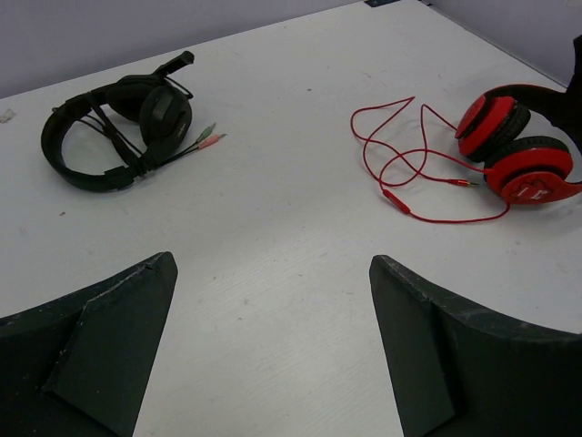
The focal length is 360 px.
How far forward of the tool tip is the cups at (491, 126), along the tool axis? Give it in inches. It's 11.5 in.
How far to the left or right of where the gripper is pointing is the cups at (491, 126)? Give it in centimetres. Should be 26.1 cm to the right.
